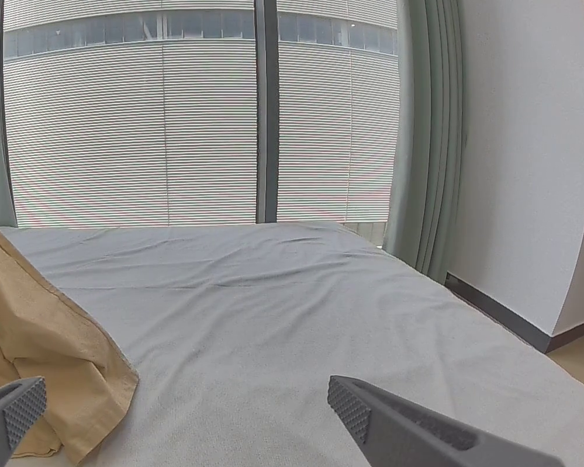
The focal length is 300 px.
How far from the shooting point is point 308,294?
830mm

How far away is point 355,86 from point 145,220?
51.92 inches

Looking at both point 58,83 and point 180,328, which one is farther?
point 58,83

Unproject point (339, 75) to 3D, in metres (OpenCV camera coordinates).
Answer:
(0.282, -0.802, 1.514)

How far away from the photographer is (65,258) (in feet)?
2.776

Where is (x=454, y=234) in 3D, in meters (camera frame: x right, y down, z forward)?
(0.958, 0.006, 1.784)

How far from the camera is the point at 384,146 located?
66.31 inches

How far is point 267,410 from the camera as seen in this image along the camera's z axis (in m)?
0.426

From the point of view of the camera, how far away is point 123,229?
1234mm

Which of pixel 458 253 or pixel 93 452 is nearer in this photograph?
pixel 93 452

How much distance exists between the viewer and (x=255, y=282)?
2.839ft

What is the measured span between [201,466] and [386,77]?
1.819 meters

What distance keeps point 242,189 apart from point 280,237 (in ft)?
1.446

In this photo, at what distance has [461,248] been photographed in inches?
69.05

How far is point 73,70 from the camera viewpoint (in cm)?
112.5

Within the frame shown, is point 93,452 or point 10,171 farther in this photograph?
point 10,171

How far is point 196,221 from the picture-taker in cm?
156.2

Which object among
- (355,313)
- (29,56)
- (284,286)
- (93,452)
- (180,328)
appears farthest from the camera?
(29,56)

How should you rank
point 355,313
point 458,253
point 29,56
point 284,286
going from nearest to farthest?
point 355,313, point 284,286, point 29,56, point 458,253

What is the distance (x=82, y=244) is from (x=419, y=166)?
167.2 cm

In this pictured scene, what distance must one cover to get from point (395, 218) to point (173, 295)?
1.313 m

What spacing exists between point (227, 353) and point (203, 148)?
119.4 cm

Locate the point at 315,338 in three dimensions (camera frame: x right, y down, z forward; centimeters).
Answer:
(5.6, 21.5, 63.4)
